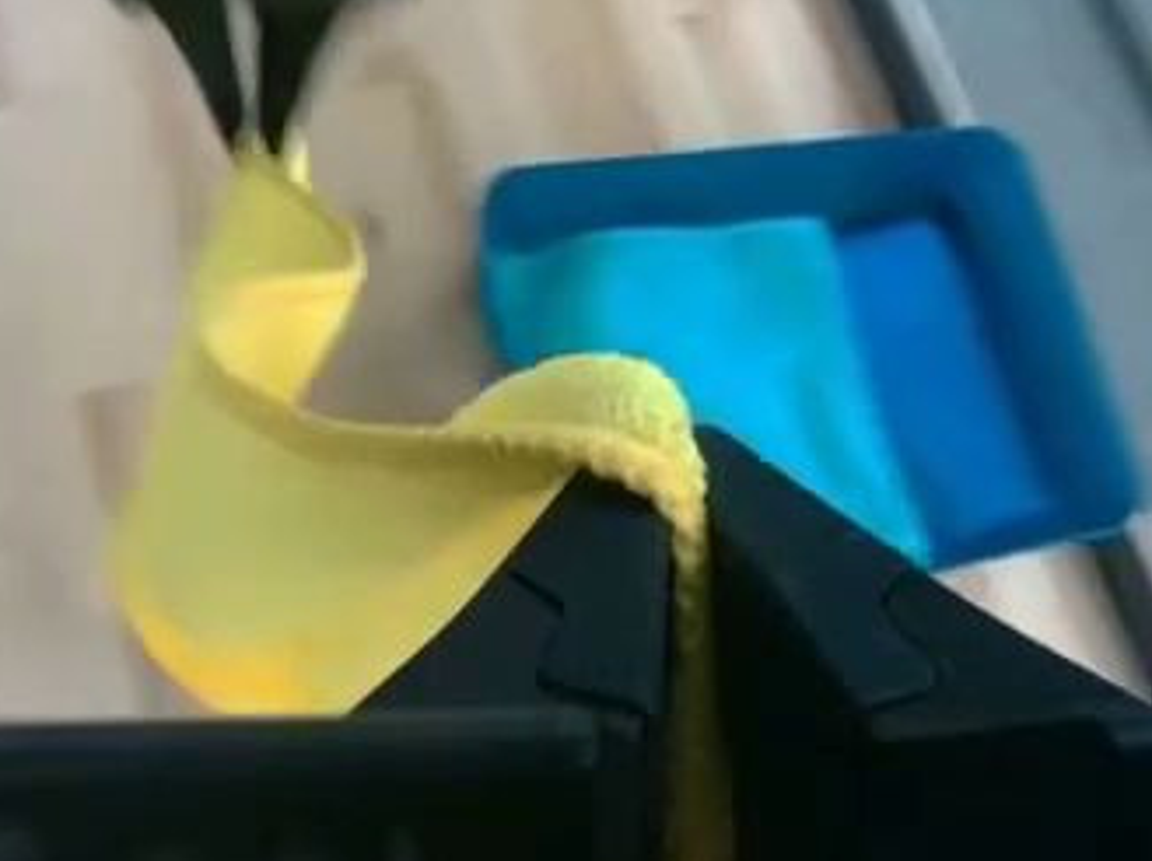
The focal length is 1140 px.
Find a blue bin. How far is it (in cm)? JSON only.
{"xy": [1017, 383], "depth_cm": 50.0}
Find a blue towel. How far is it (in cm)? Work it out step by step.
Location: (947, 400)
Endpoints: (882, 226), (1002, 551)
Size in pixels = sqrt((1002 - 882)^2 + (551 - 226)^2) = 346 px
True size: about 15.1 cm
Depth = focal length * true size / size in pixels = 1140 * 15.1 / 346 = 49.8 cm
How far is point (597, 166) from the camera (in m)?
0.459
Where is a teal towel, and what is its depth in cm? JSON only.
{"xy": [712, 299], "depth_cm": 47.9}
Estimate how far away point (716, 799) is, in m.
0.085
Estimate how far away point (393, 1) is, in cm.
54.5
